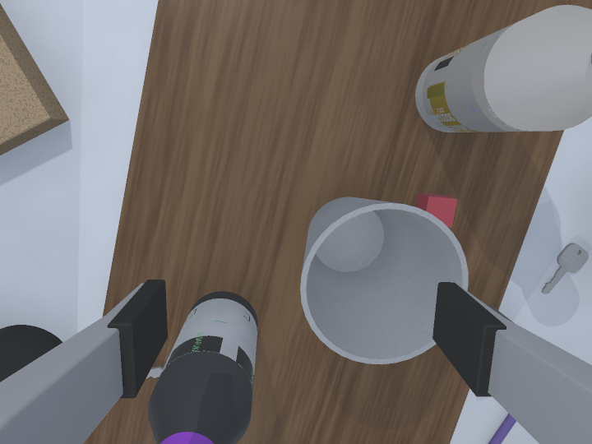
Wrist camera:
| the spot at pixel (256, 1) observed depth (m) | 0.287 |
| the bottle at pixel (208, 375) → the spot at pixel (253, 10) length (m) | 0.236 |
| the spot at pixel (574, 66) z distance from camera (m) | 0.163 |
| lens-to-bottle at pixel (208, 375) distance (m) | 0.219 |
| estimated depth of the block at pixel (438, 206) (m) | 0.302 |
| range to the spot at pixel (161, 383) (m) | 0.221 |
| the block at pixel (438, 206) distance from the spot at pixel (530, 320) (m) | 0.141 |
